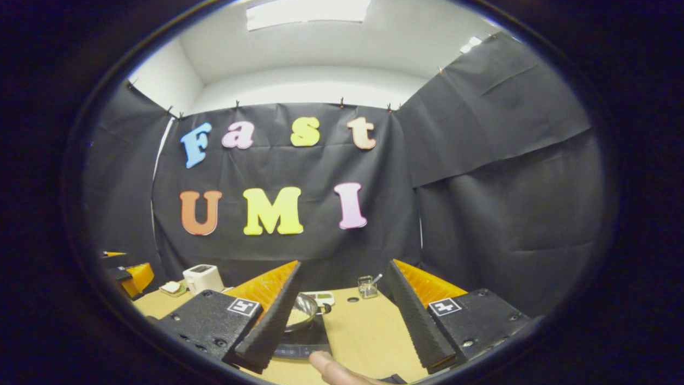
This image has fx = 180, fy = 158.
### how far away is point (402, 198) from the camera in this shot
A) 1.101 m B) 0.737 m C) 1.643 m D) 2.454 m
A)

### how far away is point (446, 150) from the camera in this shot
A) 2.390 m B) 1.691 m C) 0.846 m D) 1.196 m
C)

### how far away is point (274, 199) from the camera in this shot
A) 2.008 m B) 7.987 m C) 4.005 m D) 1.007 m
D)

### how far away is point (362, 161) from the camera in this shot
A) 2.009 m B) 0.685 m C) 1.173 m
C)

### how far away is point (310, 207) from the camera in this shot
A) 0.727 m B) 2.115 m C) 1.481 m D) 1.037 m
D)

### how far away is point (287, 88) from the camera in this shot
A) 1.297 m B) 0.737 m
A)

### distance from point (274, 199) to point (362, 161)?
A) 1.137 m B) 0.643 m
B)

